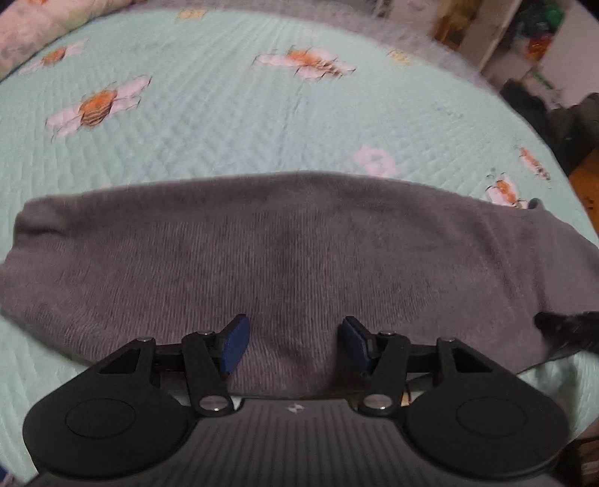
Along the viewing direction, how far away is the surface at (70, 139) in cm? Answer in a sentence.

The surface at (70, 139) lies at roughly 20.6 cm from the camera.

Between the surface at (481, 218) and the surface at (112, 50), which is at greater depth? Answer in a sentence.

Between the surface at (112, 50) and the surface at (481, 218), the one that lies farther from the camera is the surface at (112, 50).

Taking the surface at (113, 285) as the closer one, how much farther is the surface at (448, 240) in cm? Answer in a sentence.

Relative to the surface at (113, 285), the surface at (448, 240) is further back by 6.1 cm.

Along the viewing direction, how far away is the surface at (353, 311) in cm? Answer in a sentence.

Looking through the camera, the surface at (353, 311) is about 15.8 cm away.

